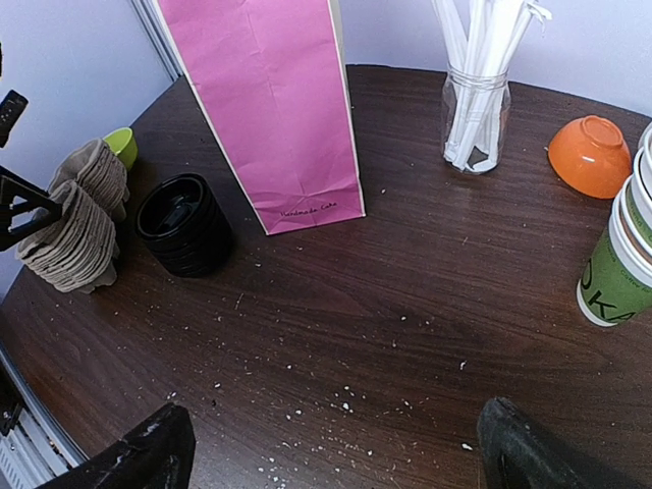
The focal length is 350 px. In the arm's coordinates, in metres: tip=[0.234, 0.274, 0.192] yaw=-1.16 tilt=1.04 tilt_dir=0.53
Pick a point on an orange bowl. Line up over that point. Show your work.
Orange bowl: at (589, 155)
Where the gripper would land: (383, 444)
Offset right in the picture ≈ 0.266 m
Offset up in the picture ≈ 0.244 m
Picture right, in the arm's axes = (cos(yaw), sin(yaw)) = (cos(-1.16), sin(-1.16)) = (0.399, -0.917)
Picture up, in the arm's axes = (-sin(yaw), cos(yaw)) = (0.917, 0.399)
Move = offset right × picture right + offset up × picture up = 0.266 × (0.399, -0.917) + 0.244 × (0.917, 0.399) = (0.330, -0.147) m
New position = tip + move = (0.234, 0.274) + (0.330, -0.147) = (0.564, 0.127) m
Length of the move = √(0.330² + (-0.147)²) = 0.361 m
Lined up before the move (within 0.02 m)? 0.361 ≥ 0.02, so no
